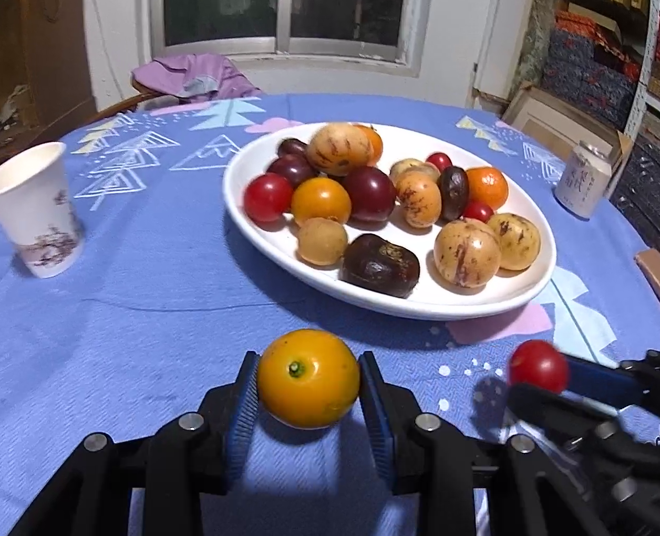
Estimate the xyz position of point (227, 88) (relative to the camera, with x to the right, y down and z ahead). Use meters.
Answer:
(-0.298, -0.548, 0.835)

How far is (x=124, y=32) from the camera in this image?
2.645ft

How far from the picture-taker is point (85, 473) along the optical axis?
0.152 feet

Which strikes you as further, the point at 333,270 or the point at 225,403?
the point at 333,270

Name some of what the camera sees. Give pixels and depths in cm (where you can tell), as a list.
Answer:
- purple cloth [193,74]: 81.3 cm
- yellow-orange tomato [307,377]: 9.5 cm
- drink can [581,178]
- white paper cup [32,208]
- white plate [418,297]

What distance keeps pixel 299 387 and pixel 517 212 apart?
9.98 inches

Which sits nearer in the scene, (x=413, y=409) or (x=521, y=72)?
(x=413, y=409)

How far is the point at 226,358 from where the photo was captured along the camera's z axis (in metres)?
0.152

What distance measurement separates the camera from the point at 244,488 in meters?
0.107

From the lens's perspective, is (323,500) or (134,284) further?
(134,284)

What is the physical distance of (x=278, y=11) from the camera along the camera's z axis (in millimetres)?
1011

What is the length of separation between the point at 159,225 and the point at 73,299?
0.089 meters

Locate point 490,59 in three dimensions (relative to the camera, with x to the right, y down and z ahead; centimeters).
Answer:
(76.2, -97.2, 114.1)

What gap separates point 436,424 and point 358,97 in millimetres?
548

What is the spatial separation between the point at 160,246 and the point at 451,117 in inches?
20.75

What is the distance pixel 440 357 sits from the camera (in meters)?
0.166

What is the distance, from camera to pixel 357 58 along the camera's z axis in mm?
1211

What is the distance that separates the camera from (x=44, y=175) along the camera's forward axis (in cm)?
13.5
